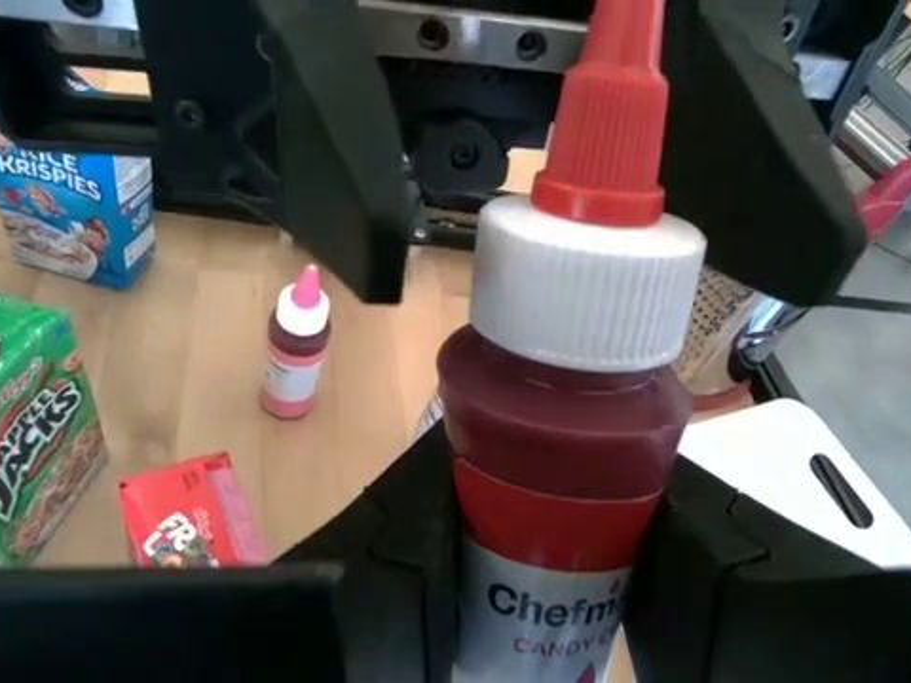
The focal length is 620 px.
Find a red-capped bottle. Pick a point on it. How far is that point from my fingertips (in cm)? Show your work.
Where the fingertips would meet: at (537, 443), depth ~ 10.9 cm
Red-capped bottle: at (566, 405), depth ~ 7.0 cm
Ahead = object depth - fingertip depth = 7.0 - 10.9 = -3.9 cm
Right of the fingertips ~ -0.1 cm
Down from the fingertips ~ -1.1 cm
Straight-line distance = sqrt(ahead**2 + right**2 + down**2) = sqrt((-3.9)**2 + (-0.1)**2 + (-1.1)**2) = 4.1 cm
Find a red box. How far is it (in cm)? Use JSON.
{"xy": [190, 528], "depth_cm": 21.3}
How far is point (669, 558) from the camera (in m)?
0.072
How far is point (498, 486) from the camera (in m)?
0.073
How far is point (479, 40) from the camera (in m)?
0.120
